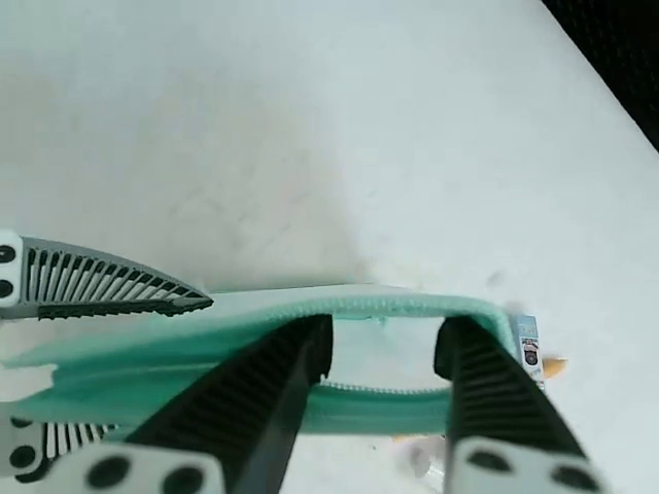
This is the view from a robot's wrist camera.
For this image, determine the depth of the spot at (275, 113).
0.296m.
For this image, determine the depth of the spot at (320, 243).
0.298m.
For this image, determine the depth of the spot at (214, 152).
0.288m.
For this image, determine the depth of the spot at (296, 365).
0.110m.
